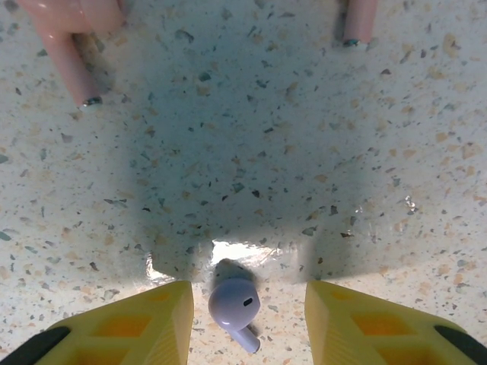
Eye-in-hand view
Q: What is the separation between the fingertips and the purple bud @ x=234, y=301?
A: ~5 mm
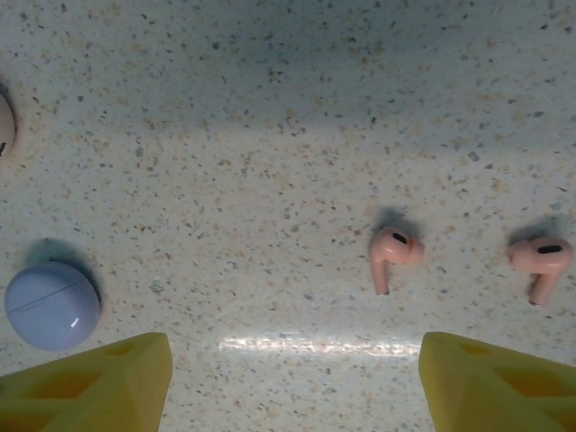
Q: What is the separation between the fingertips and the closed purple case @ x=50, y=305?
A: ~150 mm
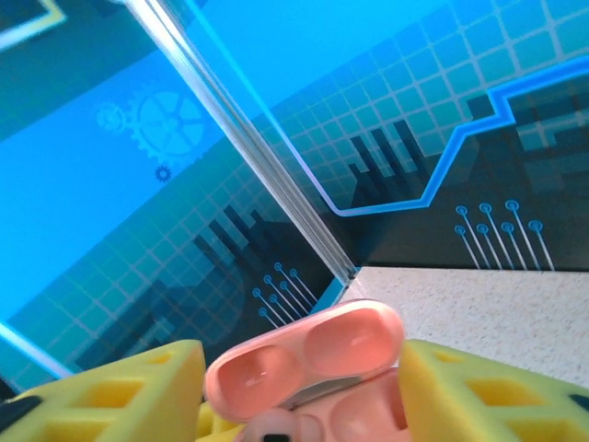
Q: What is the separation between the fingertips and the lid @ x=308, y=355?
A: ~11 mm
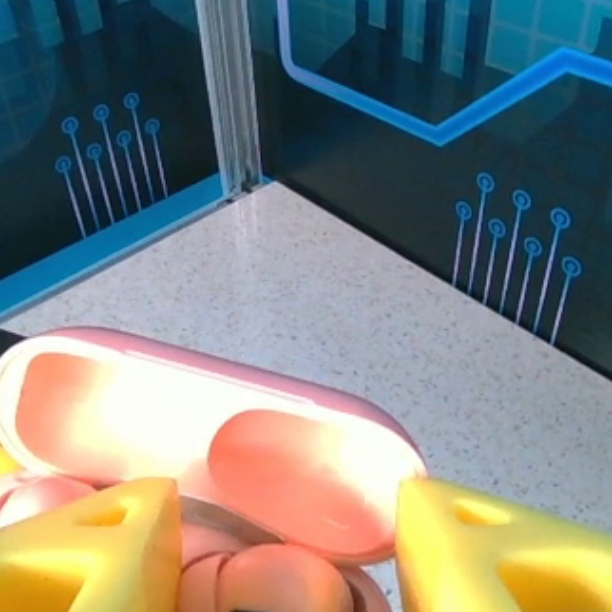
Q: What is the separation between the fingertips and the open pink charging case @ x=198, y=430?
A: ~16 mm
